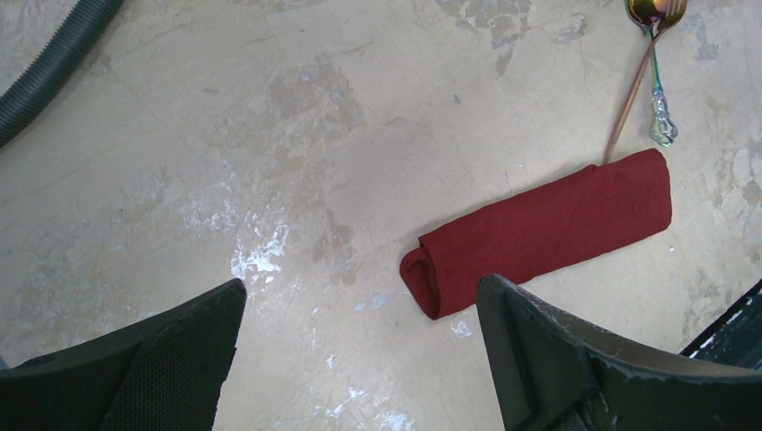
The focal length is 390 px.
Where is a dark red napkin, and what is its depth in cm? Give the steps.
Pixel: (583, 215)
Opposite edges: (406, 284), (668, 181)
Span in pixels = sqrt((668 - 406)^2 + (284 - 181)^2) = 282 px
Real span: about 27.9 cm
Distance from the camera = focal length * real span / span in pixels = 390 * 27.9 / 282 = 38.6 cm
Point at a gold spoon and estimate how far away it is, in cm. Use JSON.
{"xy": [665, 21], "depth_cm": 41.4}
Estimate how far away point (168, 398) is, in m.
0.09
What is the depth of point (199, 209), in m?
0.36
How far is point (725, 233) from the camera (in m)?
0.43
